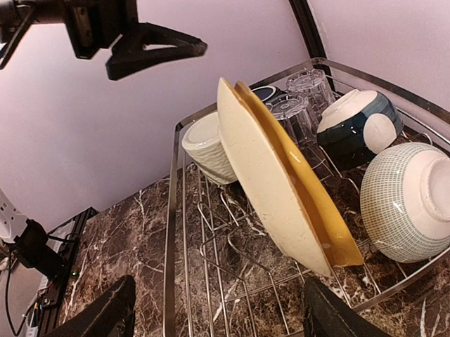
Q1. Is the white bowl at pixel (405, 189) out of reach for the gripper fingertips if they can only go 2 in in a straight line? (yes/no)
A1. Yes.

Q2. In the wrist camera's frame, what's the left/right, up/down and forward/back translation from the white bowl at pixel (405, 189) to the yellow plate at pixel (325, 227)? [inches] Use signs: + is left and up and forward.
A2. 3.0, -0.8, -0.6

